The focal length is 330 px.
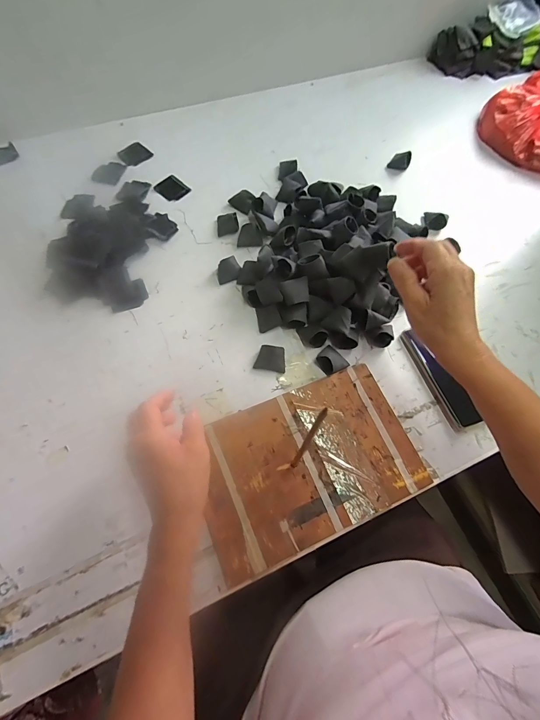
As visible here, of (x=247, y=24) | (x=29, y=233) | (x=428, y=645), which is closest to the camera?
(x=428, y=645)

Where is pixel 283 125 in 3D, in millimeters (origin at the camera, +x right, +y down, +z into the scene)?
(28, -497, 701)

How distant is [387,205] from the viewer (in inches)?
23.92

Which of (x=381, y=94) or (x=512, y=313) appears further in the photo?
(x=381, y=94)

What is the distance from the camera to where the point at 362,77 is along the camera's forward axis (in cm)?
80.3

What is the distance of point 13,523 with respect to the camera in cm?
38.3

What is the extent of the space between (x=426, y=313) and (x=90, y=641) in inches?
18.60

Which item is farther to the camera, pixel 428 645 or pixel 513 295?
pixel 513 295

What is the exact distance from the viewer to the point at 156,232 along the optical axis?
0.559m

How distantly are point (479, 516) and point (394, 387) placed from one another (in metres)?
0.780

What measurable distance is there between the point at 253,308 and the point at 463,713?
1.507 ft

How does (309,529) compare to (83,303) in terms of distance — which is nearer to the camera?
(309,529)

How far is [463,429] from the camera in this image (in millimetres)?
454

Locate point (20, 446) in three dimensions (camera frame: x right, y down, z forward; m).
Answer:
(-0.314, 0.109, 0.416)

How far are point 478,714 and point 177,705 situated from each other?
20.6 centimetres

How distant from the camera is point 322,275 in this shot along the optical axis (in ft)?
1.578

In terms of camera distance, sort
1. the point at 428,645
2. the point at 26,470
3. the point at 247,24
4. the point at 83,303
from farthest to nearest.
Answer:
1. the point at 247,24
2. the point at 83,303
3. the point at 26,470
4. the point at 428,645

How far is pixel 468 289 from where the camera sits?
289 millimetres

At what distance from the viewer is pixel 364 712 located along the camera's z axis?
23.9 cm

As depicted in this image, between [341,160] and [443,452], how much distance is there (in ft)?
1.933

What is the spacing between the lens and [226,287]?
533 mm

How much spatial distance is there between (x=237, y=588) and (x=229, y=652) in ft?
0.304

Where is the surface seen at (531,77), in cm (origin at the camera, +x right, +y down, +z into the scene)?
(61.5, -66.6, 77.9)
